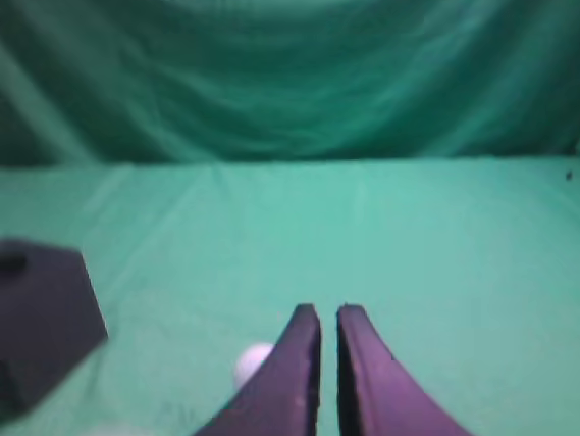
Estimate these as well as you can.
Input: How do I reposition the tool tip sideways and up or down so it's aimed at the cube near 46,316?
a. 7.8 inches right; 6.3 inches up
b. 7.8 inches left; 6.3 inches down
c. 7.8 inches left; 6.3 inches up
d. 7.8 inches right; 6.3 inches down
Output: b
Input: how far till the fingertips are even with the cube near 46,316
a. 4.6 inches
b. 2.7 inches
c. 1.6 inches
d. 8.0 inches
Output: d
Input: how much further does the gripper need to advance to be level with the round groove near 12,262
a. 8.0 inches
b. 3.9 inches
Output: a
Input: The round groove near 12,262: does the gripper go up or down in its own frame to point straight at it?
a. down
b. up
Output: a
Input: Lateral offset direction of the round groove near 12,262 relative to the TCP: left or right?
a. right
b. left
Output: b
